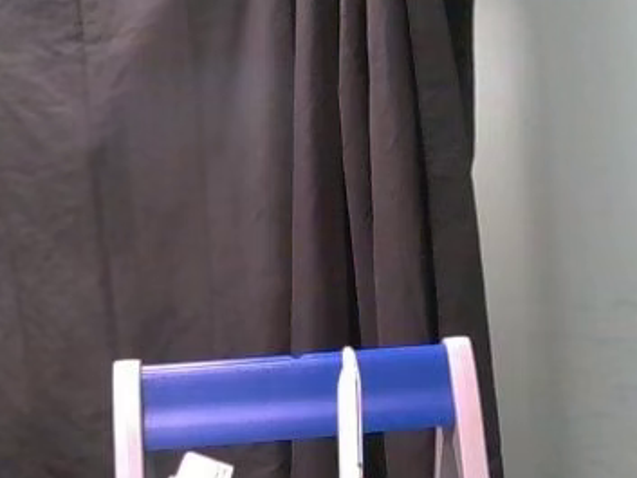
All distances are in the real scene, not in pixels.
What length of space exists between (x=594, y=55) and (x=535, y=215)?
29.0 cm

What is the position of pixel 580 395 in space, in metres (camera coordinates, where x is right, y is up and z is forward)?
(0.423, -0.254, 1.130)

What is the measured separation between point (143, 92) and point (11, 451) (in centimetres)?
68.8

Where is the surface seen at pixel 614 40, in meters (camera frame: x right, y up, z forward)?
(0.413, 0.275, 1.034)

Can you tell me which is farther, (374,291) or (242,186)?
(242,186)

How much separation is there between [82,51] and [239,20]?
0.280m

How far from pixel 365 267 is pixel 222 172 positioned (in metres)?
0.349

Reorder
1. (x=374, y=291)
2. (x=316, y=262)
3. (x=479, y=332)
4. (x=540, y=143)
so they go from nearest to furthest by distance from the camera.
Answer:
(x=479, y=332)
(x=374, y=291)
(x=316, y=262)
(x=540, y=143)

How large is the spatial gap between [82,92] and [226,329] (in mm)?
486

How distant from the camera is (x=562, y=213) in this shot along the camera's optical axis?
1.173m

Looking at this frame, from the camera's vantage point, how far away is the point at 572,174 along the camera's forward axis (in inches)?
44.75

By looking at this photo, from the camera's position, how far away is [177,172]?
1.256 metres

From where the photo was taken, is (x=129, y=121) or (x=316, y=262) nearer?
(x=316, y=262)

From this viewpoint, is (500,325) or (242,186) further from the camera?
(500,325)

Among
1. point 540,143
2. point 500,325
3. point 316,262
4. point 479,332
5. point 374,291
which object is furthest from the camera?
point 500,325

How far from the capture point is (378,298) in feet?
3.116

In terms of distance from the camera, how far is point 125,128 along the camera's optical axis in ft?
4.149

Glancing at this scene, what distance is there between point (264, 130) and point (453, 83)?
0.376 m

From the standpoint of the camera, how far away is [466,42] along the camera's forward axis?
1160mm

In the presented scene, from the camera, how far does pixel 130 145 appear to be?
1263mm

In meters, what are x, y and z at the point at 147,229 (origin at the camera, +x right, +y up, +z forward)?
(-0.300, 0.014, 1.254)

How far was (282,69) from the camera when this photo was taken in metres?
1.229

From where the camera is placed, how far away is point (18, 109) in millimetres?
1285
